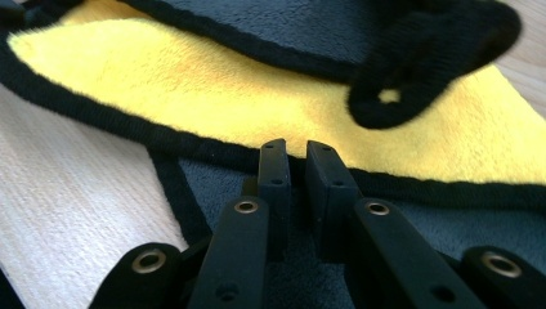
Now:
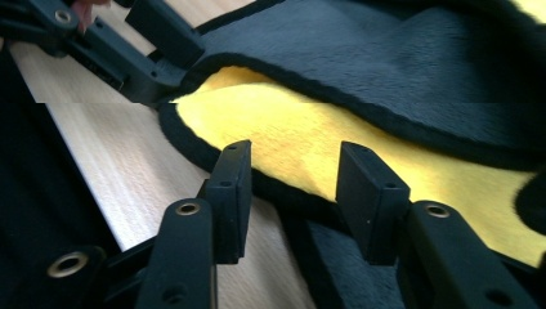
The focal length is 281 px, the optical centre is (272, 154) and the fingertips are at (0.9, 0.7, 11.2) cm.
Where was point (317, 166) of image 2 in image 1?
[187, 103]
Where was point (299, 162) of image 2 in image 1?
[165, 99]
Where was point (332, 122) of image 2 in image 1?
[200, 56]
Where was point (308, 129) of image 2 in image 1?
[172, 64]
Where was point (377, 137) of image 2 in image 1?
[254, 69]
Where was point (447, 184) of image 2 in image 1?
[327, 108]
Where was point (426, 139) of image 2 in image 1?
[301, 65]
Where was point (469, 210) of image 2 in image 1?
[347, 130]
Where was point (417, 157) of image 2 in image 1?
[299, 86]
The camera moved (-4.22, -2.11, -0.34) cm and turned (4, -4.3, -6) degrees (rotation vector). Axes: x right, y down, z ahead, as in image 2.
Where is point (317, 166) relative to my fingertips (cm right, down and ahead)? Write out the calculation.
Same point in image 1: (187, 103)
Lens distortion: small
With the camera's turn undone = (187, 103) rotated by (-4, 4.3, 6) degrees = (215, 117)
Parallax in x = 215 - 317 = -102 px
Pixels from centre = 215 - 272 = -57 px
Depth = (focal length * move right - pixels from centre * move ahead) / parallax = (281 * (-4.22) - (-57) * (-0.34)) / (-102) = (-1185.82 - 19.38) / (-102) = -1205.2 / (-102) = 11.8 cm
Right of the camera = (x - centre x) * depth / focal length = (317 - 272) * 11.8 / 281 = 1.9 cm
Down from the camera = (y - centre y) * depth / focal length = (166 - 154) * 11.8 / 281 = 0.5 cm
Offset = (right, down, depth) - fingertips = (1.9, 0.5, 11.8) - (0.9, 0.7, 11.2) = (1.0, -0.2, 0.6) cm
Would closing now pinch that exact spot? maybe
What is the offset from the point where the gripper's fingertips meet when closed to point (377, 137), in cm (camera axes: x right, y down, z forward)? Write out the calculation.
Same point in image 1: (254, 69)
Lens distortion: small
With the camera's turn undone = (254, 69) rotated by (-4, 4.3, 6) degrees = (283, 90)
Parallax in x = 283 - 377 = -94 px
Pixels from centre = 283 - 272 = 11 px
Depth = (focal length * move right - pixels from centre * move ahead) / parallax = (281 * (-4.22) - 11 * (-0.34)) / (-94) = (-1185.82 - (-3.74)) / (-94) = -1182.08 / (-94) = 12.6 cm
Right of the camera = (x - centre x) * depth / focal length = (377 - 272) * 12.6 / 281 = 4.7 cm
Down from the camera = (y - centre y) * depth / focal length = (137 - 154) * 12.6 / 281 = -0.8 cm
Offset = (right, down, depth) - fingertips = (4.7, -0.8, 12.6) - (0.9, 0.7, 11.2) = (3.8, -1.5, 1.4) cm
Would closing now pinch that exact spot? no
